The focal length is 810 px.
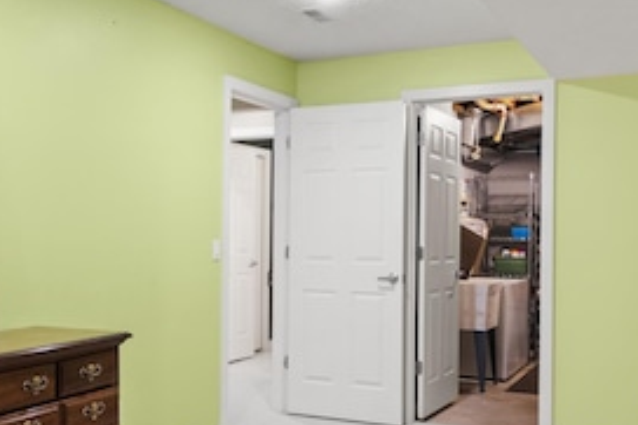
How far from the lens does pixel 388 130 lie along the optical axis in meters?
5.21

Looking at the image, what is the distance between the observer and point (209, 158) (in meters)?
4.58

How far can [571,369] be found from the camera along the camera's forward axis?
15.7 feet

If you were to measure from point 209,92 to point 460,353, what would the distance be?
3333 mm

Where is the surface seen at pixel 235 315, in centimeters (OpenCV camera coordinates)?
(-82, 101, 784)

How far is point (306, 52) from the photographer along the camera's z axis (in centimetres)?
533

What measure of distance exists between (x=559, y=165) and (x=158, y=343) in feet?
8.33

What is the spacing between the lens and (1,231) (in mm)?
3192

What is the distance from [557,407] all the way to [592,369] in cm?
30

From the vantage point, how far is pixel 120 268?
3.87 meters

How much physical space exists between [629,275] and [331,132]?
2015 mm

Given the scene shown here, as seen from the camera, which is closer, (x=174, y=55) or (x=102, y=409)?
(x=102, y=409)

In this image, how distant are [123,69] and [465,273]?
4517 millimetres

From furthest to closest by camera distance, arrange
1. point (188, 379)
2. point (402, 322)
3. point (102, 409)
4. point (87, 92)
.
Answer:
point (402, 322), point (188, 379), point (87, 92), point (102, 409)

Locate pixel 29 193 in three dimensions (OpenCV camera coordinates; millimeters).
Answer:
(-1210, -77, 3335)

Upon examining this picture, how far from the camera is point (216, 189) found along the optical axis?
465 cm

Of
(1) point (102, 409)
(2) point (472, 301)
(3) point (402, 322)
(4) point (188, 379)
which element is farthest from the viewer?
(2) point (472, 301)

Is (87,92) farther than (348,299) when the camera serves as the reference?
No

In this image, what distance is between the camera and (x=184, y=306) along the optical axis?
433cm

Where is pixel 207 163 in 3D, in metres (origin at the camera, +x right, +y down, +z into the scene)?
(-0.63, -0.28, 4.56)

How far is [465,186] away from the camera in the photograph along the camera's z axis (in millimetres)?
9065

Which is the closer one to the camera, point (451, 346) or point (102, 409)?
point (102, 409)

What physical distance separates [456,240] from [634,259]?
1.63 meters
